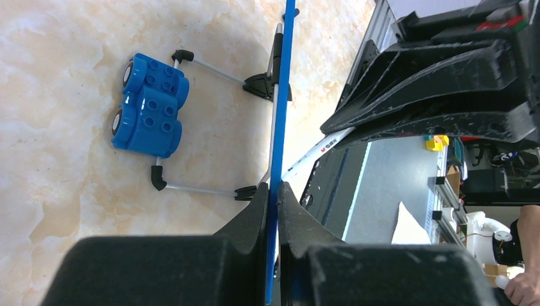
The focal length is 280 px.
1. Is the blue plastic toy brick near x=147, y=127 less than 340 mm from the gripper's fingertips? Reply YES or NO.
YES
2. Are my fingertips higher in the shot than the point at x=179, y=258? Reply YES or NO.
YES
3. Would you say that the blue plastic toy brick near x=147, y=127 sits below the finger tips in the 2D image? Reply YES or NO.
NO
